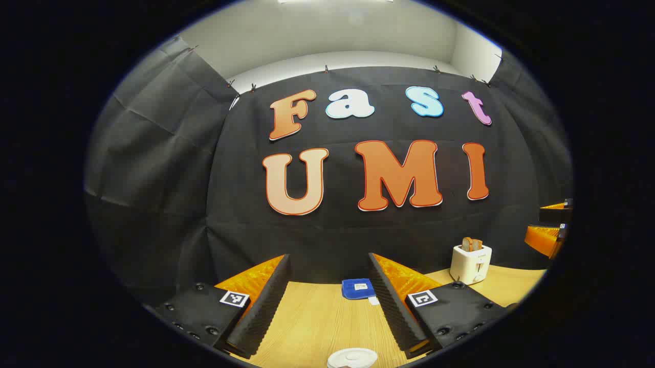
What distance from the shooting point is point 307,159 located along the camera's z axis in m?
0.70

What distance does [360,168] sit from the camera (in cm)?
66.2

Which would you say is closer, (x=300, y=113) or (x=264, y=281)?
(x=264, y=281)

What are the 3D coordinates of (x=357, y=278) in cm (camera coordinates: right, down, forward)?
(13.5, 47.4, 63.3)

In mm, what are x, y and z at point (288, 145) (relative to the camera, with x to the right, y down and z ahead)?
(-184, -223, 733)

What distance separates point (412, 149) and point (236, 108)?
1.06 m

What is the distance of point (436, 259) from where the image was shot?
1.821ft

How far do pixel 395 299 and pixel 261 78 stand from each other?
143.1cm

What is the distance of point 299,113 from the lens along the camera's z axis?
0.75 metres

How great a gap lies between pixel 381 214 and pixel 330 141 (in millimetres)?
415

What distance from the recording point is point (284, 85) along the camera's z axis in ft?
2.62

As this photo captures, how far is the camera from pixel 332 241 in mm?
657

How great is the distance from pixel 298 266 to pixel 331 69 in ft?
4.21

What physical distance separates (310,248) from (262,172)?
45.4 centimetres

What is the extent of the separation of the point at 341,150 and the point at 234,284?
2.173ft

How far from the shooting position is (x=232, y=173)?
715 mm

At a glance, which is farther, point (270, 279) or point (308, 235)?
point (308, 235)

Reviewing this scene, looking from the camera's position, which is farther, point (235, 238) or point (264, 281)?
point (235, 238)

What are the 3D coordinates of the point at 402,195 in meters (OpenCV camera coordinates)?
(0.306, 0.037, 0.617)

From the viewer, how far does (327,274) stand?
65.3 cm

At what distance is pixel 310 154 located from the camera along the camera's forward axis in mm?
697
